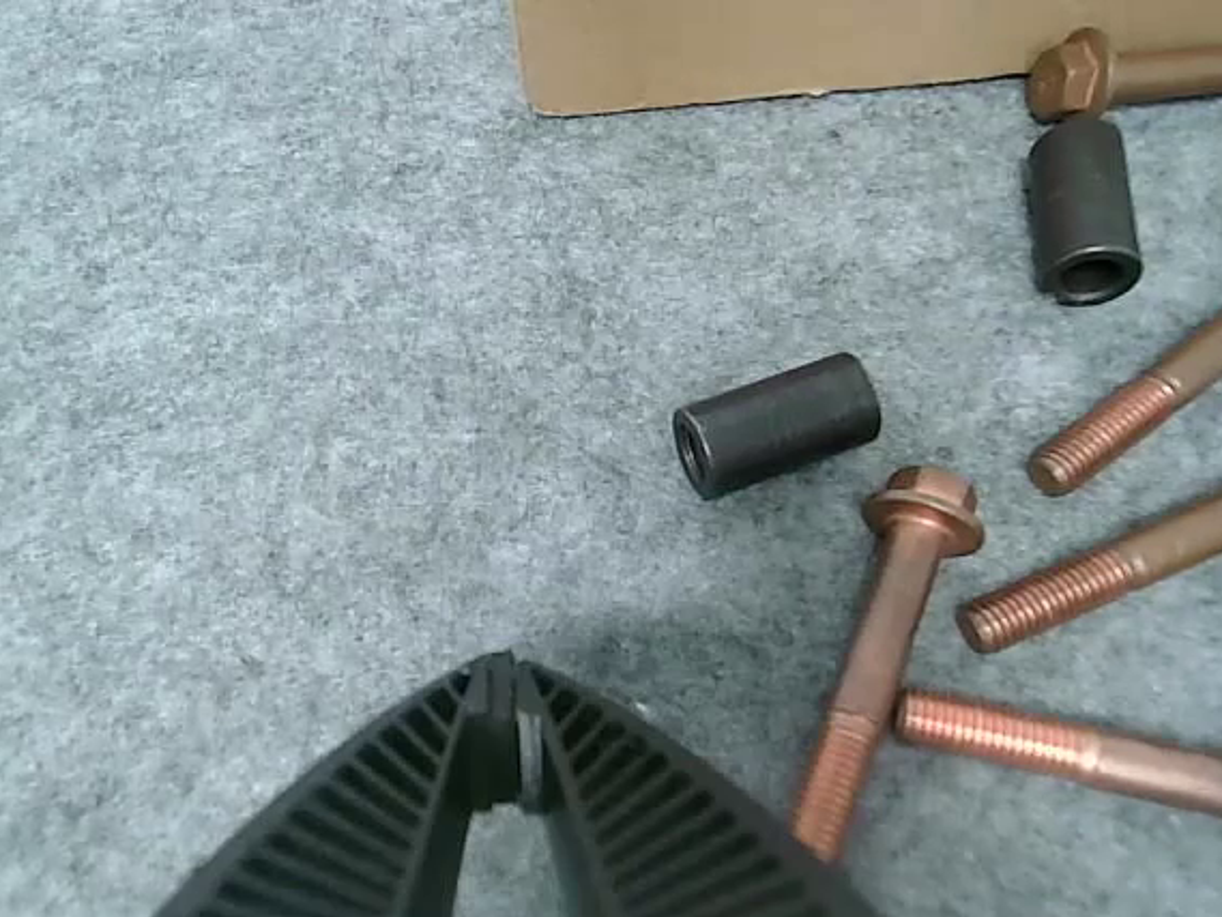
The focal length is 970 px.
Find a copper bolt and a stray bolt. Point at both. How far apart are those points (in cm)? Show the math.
Copper bolt: at (924, 520), depth ~ 16.4 cm
Stray bolt: at (1081, 76), depth ~ 20.5 cm
Offset in the image plane ~ 10.5 cm
Depth offset = 20.5 - 16.4 = 4.1 cm
Straight-line distance = sqrt(offset in the image plane**2 + depth offset**2) = sqrt(10.5**2 + 4.1**2) = 11.3 cm
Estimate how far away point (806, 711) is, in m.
0.166
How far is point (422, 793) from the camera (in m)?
0.103
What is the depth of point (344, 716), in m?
0.170
